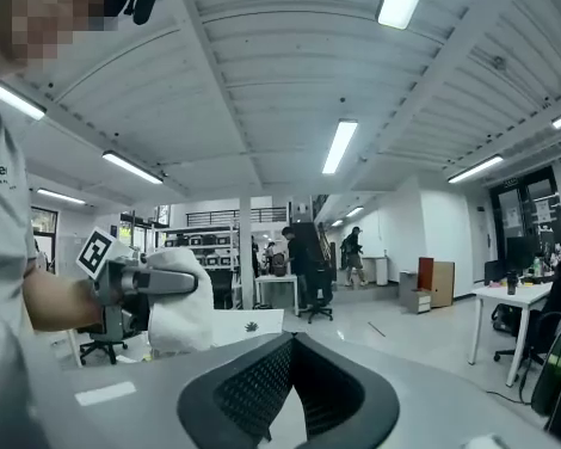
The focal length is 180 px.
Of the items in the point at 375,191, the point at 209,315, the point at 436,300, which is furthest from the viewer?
the point at 375,191

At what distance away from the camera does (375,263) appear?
4292mm

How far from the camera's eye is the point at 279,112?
204.5 cm

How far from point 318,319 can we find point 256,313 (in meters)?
2.033

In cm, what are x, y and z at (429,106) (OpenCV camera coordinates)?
(174.5, -149.9, 159.4)

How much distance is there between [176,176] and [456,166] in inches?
226.11

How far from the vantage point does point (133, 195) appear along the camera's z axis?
13.157ft

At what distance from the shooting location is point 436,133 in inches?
79.00

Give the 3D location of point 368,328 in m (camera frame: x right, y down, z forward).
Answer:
(1.298, 1.550, 2.231)

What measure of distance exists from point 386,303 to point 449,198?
8.958 ft

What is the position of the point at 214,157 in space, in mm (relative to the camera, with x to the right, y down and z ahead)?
(-1106, -1130, 2907)

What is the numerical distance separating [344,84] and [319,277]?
259.3 cm

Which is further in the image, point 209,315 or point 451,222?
point 451,222

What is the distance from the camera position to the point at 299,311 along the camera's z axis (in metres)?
3.210

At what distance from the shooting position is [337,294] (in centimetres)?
375.2

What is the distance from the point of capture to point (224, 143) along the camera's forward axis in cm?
261.5

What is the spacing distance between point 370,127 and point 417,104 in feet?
2.516

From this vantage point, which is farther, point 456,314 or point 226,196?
point 226,196

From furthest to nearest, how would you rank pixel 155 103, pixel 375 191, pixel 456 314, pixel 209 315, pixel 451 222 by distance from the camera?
pixel 375 191
pixel 451 222
pixel 456 314
pixel 155 103
pixel 209 315

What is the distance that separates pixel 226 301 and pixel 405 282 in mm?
3404

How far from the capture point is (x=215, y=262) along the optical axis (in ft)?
11.953

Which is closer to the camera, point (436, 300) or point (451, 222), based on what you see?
point (436, 300)

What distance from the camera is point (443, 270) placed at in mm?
2571
